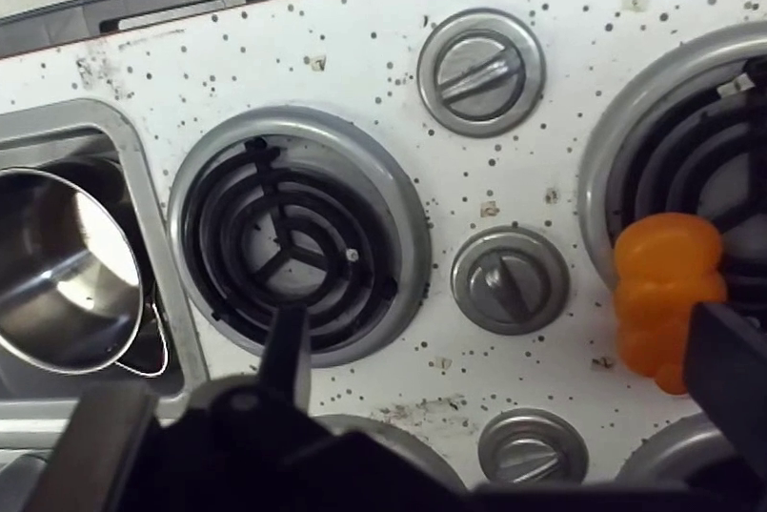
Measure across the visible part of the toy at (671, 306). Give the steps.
Real size ≈ 7.7 cm
Opposite edges: (671, 213), (671, 394)
Size in the image = 394 - 213 = 181 px
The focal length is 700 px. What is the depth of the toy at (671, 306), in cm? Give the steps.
Distance from the camera = focal length * real size / size in the image = 700 * 7.7 / 181 = 29.8 cm
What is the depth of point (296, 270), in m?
0.365
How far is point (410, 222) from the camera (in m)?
0.339
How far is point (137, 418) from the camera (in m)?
0.104
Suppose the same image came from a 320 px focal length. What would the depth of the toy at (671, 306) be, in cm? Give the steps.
Distance from the camera = focal length * real size / size in the image = 320 * 7.7 / 181 = 13.6 cm
